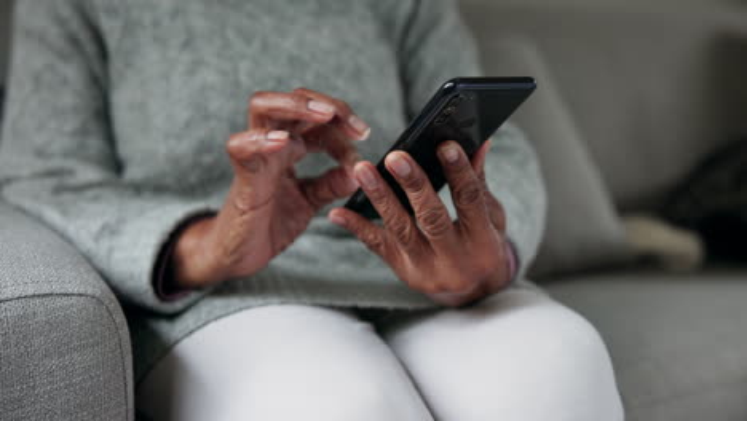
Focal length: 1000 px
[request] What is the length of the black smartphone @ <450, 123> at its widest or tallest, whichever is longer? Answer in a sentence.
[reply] Judging from the image, the black smartphone @ <450, 123> is about 0.157 m long.
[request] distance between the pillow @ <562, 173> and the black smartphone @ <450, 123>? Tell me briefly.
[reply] Straight-line distance, the pillow @ <562, 173> to the black smartphone @ <450, 123>: 0.468 m.
